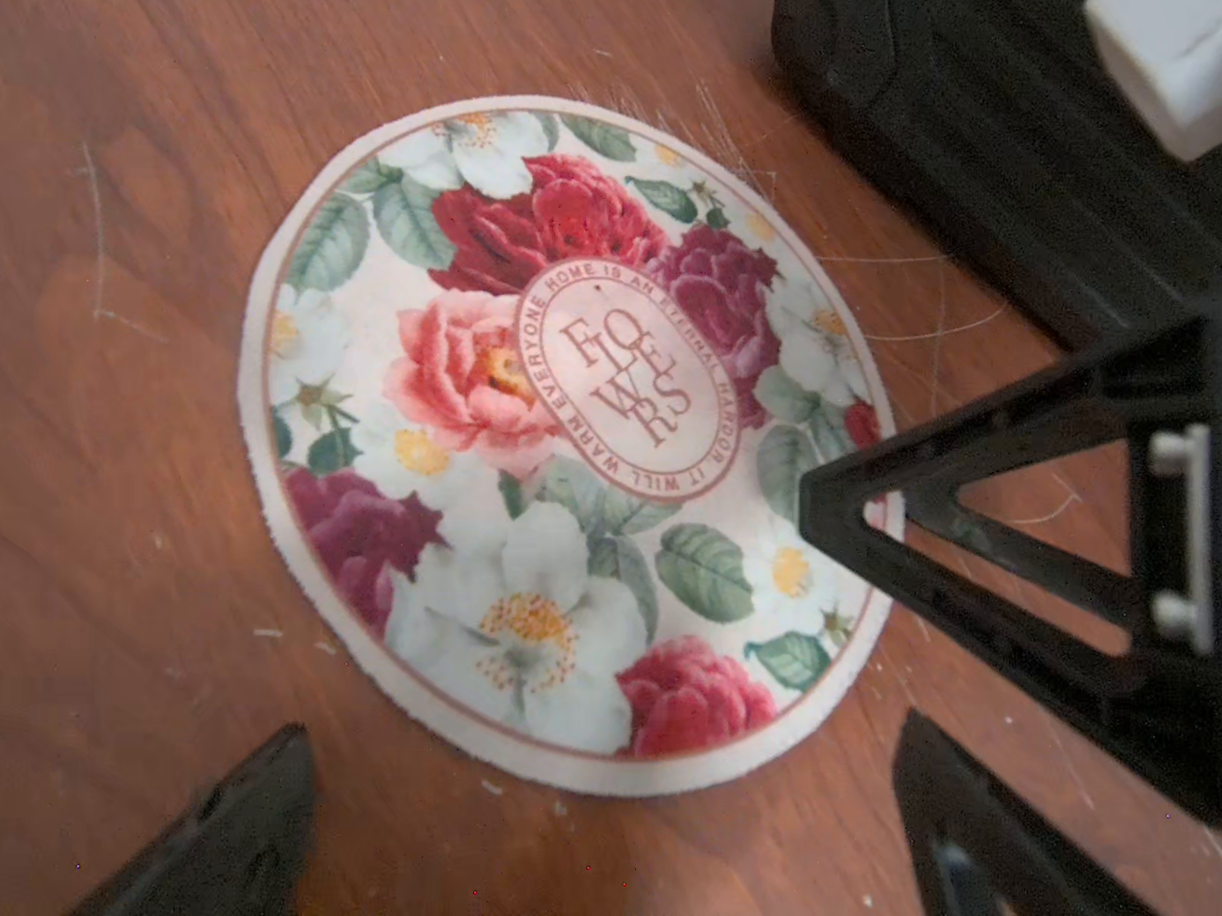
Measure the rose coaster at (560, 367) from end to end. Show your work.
Physical size ≈ 17.3 cm
Endpoints: (352, 144), (793, 742)
Size in pixels = √((793 - 352)² + (742 - 144)²) = 743 px
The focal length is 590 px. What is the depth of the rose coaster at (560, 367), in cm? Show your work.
Depth = focal length × physical size / size in pixels = 590 × 17.3 / 743 = 13.7 cm
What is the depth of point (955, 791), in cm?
7.7
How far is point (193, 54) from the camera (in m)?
0.144
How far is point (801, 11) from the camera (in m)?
0.213
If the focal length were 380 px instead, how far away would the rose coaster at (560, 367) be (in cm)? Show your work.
Depth = focal length × physical size / size in pixels = 380 × 17.3 / 743 = 8.8 cm
